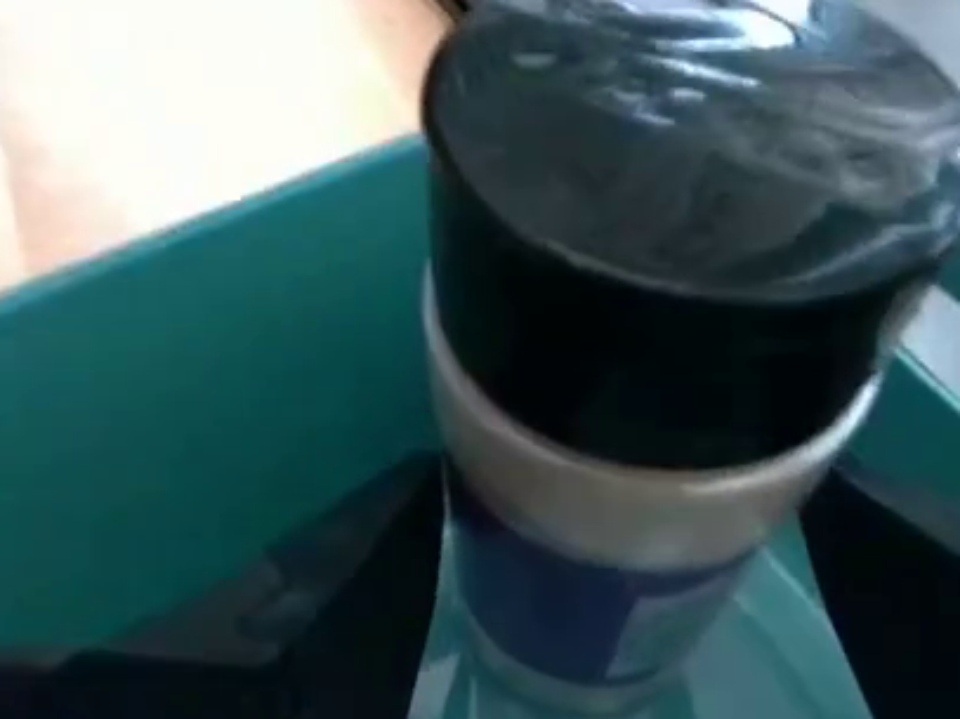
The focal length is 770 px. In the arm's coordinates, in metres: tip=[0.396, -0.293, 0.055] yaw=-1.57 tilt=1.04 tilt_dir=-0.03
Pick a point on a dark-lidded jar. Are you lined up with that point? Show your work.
Dark-lidded jar: at (673, 291)
Spot straight below the gripper: (612, 491)
Error right in the image ≈ -0.004 m
Error up in the image ≈ -0.017 m (measured parallel to the ground, though from here the point appears above the landing spot)
Image right, in the arm's axes = (cos(yaw), sin(yaw)) = (cos(-1.57), sin(-1.57)) = (0.001, -1.000)
Image up, in the arm's axes = (-sin(yaw), cos(yaw)) = (1.000, 0.001)
Move = error right × image right + error up × image up = -0.004 × (0.001, -1.000) + (-0.017) × (1.000, 0.001) = (-0.017, 0.004) m
Goal = tip + move = (0.396, -0.293) + (-0.017, 0.004) = (0.379, -0.289) m
Length of the move = √((-0.017)² + 0.004²) = 0.017 m
Lined up (within 0.02 m)? 0.017 < 0.02, so yes
